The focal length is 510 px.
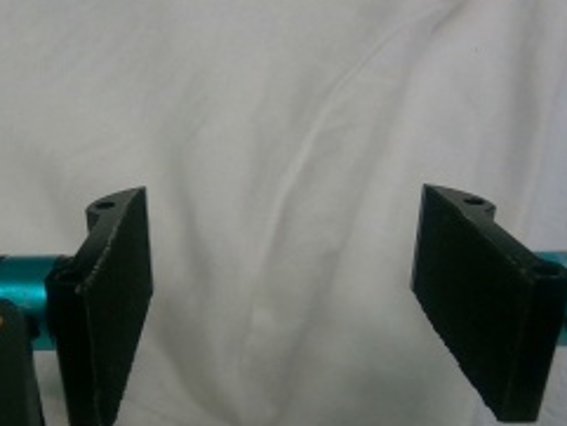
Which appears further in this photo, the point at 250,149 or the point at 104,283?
the point at 250,149

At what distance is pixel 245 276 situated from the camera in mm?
134

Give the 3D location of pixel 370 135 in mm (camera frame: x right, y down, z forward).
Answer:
(27, -25, 167)

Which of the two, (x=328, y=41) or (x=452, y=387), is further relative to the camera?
(x=328, y=41)

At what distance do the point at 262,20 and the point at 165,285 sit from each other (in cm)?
12.5

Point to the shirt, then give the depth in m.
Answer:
(88, 88), 0.186 m

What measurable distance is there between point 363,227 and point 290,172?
27mm

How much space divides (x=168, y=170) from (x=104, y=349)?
3.65 inches

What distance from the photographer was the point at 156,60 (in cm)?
19.5

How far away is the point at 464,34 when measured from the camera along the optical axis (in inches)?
7.99

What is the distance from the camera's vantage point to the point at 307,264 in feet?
0.448

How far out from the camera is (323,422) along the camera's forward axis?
11.4cm

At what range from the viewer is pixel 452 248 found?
0.091 metres

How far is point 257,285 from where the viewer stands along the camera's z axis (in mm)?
132

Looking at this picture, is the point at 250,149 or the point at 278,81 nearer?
the point at 250,149

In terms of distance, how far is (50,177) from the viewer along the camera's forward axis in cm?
15.8

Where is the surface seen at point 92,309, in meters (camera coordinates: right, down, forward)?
(-0.027, 0.014, 0.069)

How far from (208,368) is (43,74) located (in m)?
0.139
